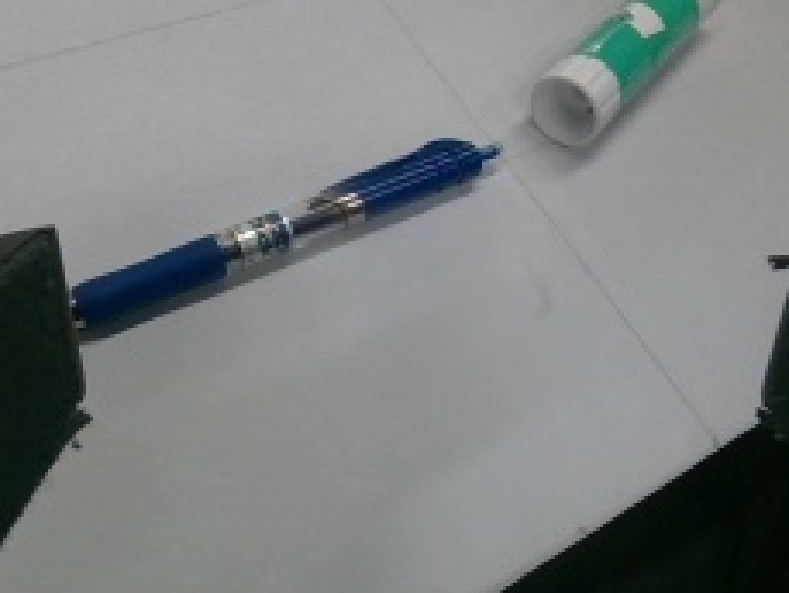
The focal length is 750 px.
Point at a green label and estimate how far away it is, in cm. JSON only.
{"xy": [639, 39], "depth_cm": 24.1}
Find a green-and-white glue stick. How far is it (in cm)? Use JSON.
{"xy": [597, 81], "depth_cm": 22.9}
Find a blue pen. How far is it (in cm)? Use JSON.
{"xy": [401, 184], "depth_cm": 21.9}
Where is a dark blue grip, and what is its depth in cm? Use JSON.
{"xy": [115, 294], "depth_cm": 18.7}
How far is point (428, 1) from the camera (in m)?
0.268
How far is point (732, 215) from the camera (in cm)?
24.6
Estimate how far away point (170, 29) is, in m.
0.242
